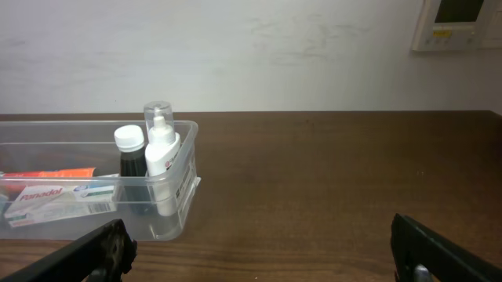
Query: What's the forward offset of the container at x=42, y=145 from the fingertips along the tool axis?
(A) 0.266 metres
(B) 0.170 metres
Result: A
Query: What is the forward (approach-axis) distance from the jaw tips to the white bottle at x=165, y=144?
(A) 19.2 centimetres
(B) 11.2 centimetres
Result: A
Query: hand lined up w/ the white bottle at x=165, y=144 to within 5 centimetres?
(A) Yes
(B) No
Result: B
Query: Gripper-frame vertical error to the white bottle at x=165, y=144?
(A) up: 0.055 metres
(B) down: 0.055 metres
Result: B
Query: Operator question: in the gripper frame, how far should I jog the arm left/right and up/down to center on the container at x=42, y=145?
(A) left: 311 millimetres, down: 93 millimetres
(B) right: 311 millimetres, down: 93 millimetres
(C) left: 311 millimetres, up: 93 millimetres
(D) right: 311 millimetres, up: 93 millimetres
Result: A
